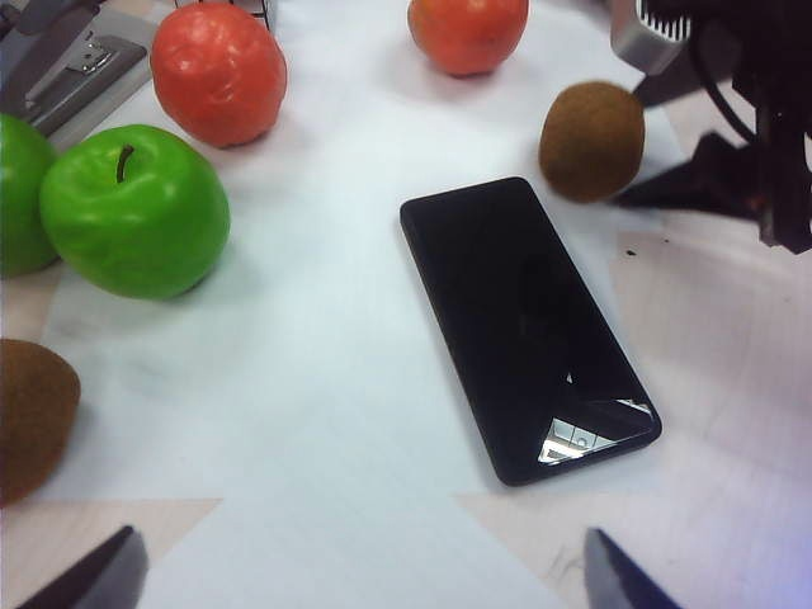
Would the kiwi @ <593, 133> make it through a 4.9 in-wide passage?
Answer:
yes
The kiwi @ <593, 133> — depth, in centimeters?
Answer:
31.1 cm.
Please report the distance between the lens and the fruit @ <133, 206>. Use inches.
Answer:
Somewhere near 9.8 in.
